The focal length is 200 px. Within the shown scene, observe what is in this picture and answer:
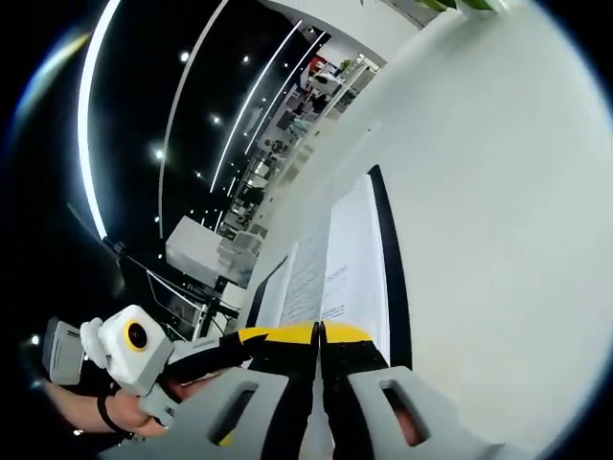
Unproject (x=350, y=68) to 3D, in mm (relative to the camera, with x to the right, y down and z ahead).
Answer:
(801, -3689, 3327)

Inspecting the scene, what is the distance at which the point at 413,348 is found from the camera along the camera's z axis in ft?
0.324

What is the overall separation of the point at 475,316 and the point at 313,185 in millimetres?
540

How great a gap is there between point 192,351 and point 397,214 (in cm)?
24.4

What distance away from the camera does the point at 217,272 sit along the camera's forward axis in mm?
4020

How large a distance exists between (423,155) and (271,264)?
47.5 cm

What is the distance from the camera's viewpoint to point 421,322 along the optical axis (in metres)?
0.105

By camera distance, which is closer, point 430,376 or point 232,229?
point 430,376

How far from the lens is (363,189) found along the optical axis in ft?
0.847

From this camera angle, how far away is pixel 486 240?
88 millimetres

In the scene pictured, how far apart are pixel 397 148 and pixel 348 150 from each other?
219 mm

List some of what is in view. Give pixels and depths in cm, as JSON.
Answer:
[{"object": "page", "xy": [354, 259], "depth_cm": 19.5}]

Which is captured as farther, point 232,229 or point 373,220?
point 232,229

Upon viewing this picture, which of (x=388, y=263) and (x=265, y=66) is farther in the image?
(x=265, y=66)

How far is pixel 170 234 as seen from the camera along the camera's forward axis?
408.4 centimetres

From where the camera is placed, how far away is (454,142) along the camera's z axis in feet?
0.462

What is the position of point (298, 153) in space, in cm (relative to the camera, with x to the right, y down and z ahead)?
(-20.3, -105.0, 248.4)

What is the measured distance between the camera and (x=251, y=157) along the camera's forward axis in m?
5.136
